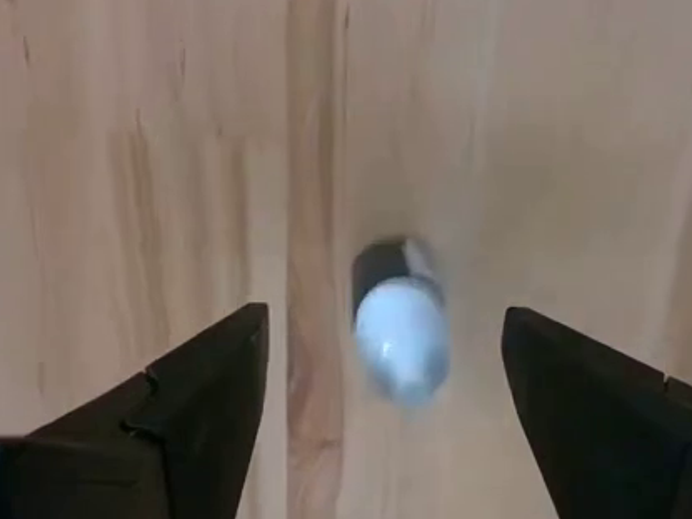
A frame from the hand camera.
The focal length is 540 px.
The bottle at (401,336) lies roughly 8 mm from the fingertips.
